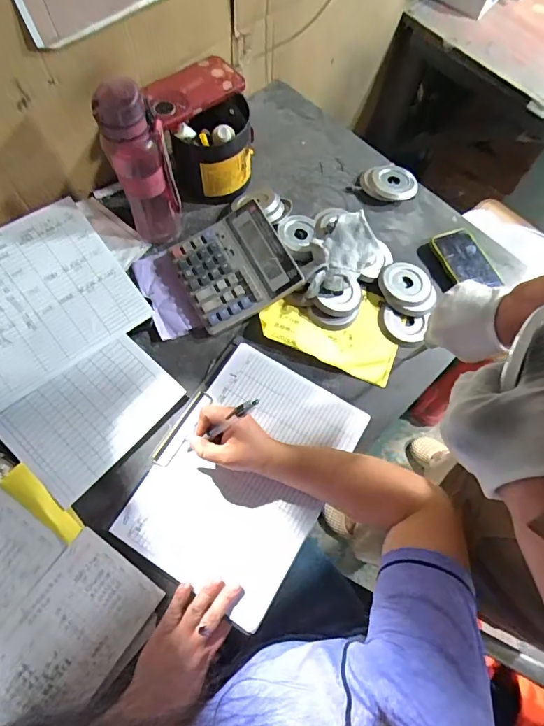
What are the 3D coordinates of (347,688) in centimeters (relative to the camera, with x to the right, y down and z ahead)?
(6.5, 28.0, 36.2)

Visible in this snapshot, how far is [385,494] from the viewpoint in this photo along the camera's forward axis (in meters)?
0.479

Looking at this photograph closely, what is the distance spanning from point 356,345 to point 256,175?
35.4 cm

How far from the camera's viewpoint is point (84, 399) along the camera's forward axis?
58.8 cm

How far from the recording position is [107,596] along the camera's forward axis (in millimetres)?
504

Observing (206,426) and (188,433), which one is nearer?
(206,426)

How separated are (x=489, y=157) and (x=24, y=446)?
140.4 cm

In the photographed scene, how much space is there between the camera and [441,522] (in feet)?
1.477

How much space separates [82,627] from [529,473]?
0.503 m

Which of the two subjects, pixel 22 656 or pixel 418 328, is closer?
pixel 22 656

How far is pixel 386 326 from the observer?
656mm

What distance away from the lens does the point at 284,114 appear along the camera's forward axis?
842 mm

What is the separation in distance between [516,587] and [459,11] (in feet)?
4.788

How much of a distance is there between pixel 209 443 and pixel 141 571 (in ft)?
0.596

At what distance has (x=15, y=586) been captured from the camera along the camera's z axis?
501 mm

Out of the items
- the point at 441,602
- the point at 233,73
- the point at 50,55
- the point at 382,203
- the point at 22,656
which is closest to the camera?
the point at 441,602

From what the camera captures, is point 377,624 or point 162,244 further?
point 162,244

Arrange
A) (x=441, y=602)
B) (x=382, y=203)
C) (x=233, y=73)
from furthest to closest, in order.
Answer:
(x=382, y=203) > (x=233, y=73) > (x=441, y=602)

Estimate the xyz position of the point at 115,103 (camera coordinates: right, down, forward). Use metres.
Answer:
(-0.185, -0.308, 0.500)

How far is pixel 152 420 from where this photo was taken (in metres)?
0.592

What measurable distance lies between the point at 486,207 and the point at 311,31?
0.570 metres

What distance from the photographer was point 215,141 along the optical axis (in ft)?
2.030

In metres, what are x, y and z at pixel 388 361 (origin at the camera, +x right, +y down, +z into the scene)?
(0.173, -0.002, 0.626)
